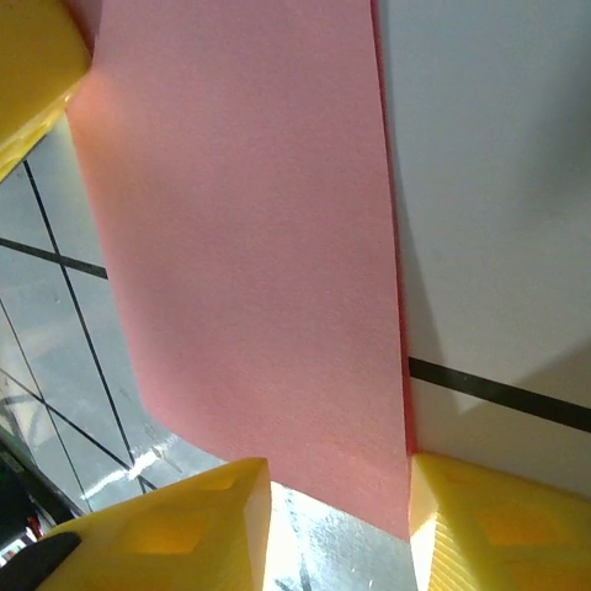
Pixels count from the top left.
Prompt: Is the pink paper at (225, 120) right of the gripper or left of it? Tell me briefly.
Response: The pink paper? left.

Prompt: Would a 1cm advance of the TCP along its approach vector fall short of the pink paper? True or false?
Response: True.

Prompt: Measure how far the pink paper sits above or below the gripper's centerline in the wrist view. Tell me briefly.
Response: The pink paper is 6.2cm up.

